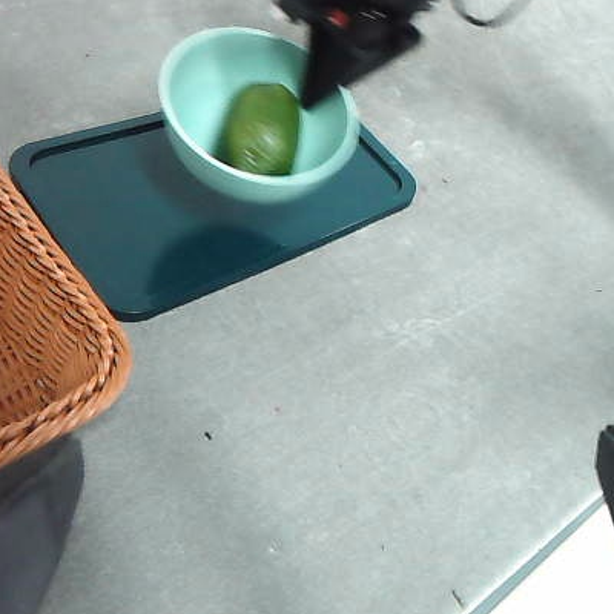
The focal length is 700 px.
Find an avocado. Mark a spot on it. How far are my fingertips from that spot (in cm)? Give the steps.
Where the fingertips would meet: pixel (348, 449), depth ≈ 12.3 cm
Avocado: pixel (263, 128), depth ≈ 45.6 cm
Ahead = object depth - fingertip depth = 45.6 - 12.3 = 33.3 cm
Right of the fingertips ≈ -5.3 cm
Down from the fingertips ≈ -13.0 cm
Total distance = sqrt(ahead^2 + right^2 + down^2) = sqrt(33.3^2 + (-5.3)^2 + (-13.0)^2) = 36.1 cm
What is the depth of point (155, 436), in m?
0.379
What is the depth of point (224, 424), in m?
0.392
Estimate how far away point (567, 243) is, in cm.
55.9
